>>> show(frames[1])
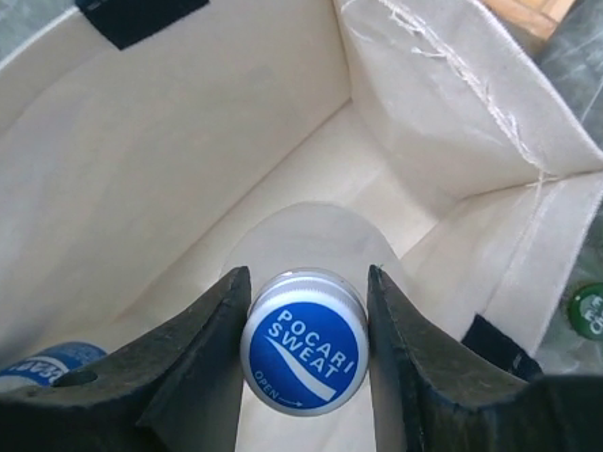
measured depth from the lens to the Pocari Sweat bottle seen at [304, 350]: 4.5 inches.
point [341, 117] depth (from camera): 16.2 inches.
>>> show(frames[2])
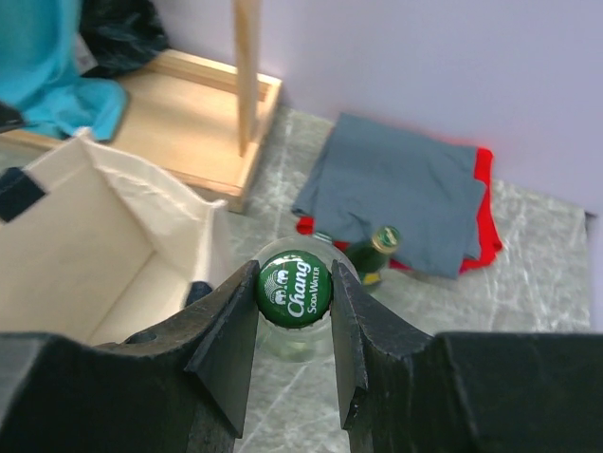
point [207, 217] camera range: 11.5 inches.
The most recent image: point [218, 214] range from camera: 11.9 inches.
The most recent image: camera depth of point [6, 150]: 22.3 inches.
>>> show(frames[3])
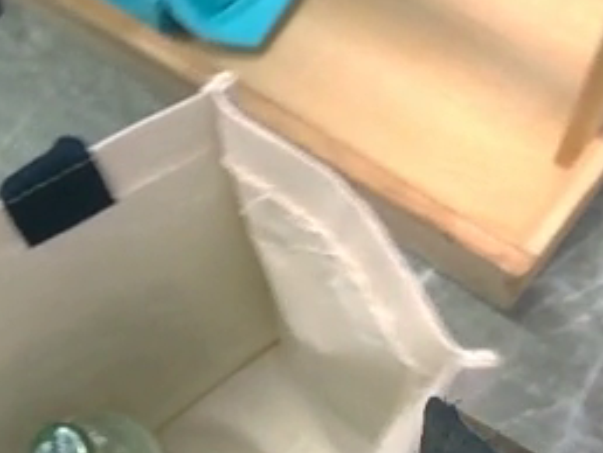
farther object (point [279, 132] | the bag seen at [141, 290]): Point [279, 132].
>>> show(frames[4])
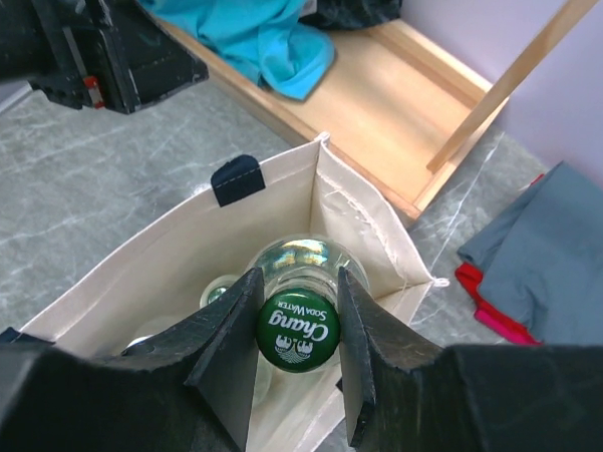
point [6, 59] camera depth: 9.0 inches.
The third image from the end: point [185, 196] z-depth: 12.0 inches.
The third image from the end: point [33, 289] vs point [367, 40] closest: Point [33, 289].
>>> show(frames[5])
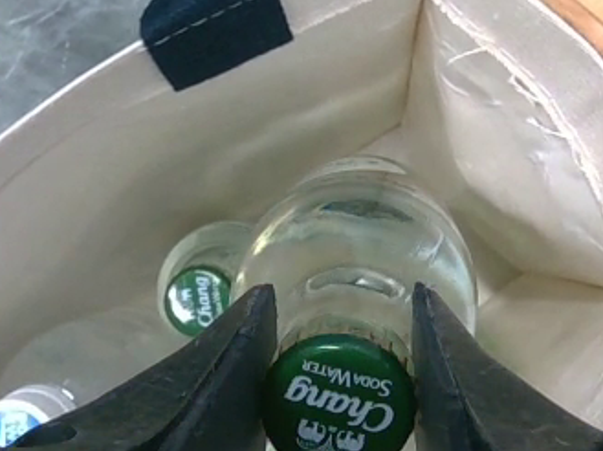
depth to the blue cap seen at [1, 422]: 9.4 inches.
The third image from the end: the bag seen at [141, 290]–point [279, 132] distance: 7.0 inches.
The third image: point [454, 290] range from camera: 22.3 inches.
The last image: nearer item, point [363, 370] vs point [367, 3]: Point [363, 370].
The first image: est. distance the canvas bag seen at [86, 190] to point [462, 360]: 8.8 inches.
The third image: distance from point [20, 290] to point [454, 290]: 11.4 inches.
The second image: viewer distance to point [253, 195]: 23.4 inches.
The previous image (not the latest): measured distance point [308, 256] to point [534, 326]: 17.3 inches.
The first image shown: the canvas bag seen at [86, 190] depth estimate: 10.3 inches.
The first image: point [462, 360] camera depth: 3.2 inches.
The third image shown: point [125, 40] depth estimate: 23.4 inches.
